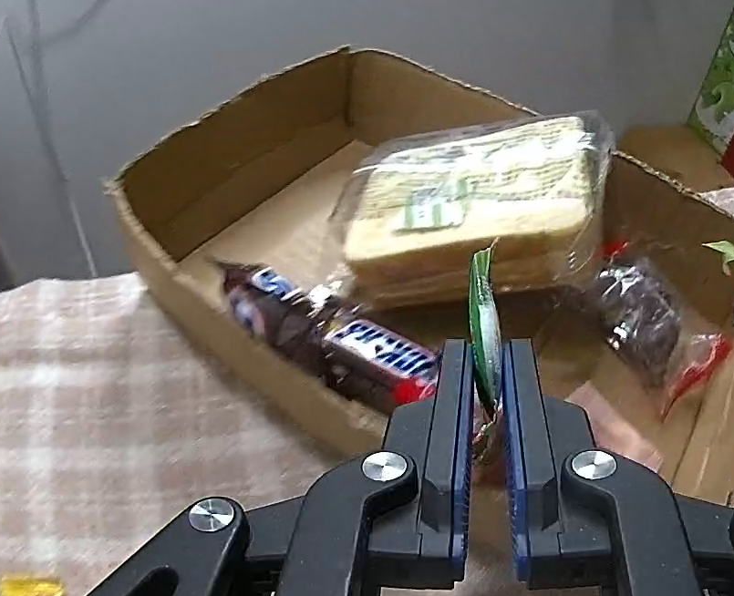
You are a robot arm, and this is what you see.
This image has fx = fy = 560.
Could you estimate how far the cardboard box at pixel <242, 162> is from the camera, in mm? Tell me briefly.
Approximately 278 mm.
Estimate how far from the lens the thin green sachet at pixel <485, 326> is. Answer in mm. Tell me briefly.
Looks like 124 mm.
Would pixel <34, 186> be more than 320 mm from the camera in this shot? (Y/N)
Y
Find the depth of pixel <232, 339>. Answer in mm. Tell me briefly.
About 190 mm.
So how far away from us is pixel <573, 61> in this picture, in mm? Tell me briefly.
About 687 mm from the camera.
What's the range from the camera to pixel <295, 374>, in mm? Tell me briefly.
164 mm.
please estimate depth for pixel <575, 5>
Answer in mm. Answer in a sentence.
That's 620 mm.
Depth of pixel <370, 544> from the viewer, in mm? Tell me briefly.
Roughly 76 mm from the viewpoint.
